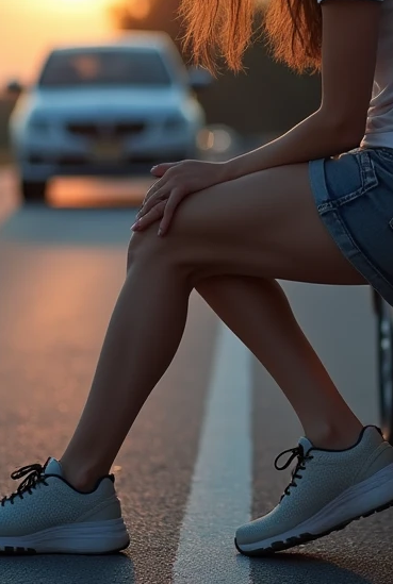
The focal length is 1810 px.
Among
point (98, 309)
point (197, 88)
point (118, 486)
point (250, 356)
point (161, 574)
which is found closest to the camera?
point (161, 574)

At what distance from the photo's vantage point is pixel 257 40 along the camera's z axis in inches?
182

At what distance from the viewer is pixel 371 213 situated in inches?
145

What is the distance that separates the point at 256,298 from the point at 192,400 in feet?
8.84

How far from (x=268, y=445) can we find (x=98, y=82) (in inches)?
596

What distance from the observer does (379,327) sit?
5410 mm

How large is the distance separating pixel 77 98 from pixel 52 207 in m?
1.26

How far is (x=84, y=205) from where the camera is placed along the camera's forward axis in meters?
20.3

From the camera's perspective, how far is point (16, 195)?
2527 cm

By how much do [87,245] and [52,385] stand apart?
23.4ft

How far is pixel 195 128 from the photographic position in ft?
64.9

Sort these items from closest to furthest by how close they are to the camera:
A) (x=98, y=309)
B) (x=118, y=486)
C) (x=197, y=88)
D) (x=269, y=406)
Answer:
(x=118, y=486) < (x=269, y=406) < (x=98, y=309) < (x=197, y=88)

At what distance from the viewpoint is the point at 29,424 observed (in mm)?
6002

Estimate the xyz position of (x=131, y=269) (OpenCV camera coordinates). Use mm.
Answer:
(-139, -48, 3879)

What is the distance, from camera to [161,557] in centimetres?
394

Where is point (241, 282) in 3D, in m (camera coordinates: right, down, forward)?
(0.10, -0.02, 3.95)

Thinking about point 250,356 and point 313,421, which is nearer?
point 313,421

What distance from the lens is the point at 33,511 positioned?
3.96 m

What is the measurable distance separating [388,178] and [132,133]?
1583 centimetres

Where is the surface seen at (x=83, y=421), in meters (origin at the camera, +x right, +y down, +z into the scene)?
(-0.24, 0.28, 3.95)

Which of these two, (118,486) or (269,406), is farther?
(269,406)

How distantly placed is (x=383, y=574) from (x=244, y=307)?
66 cm

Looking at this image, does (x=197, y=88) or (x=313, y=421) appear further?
(x=197, y=88)
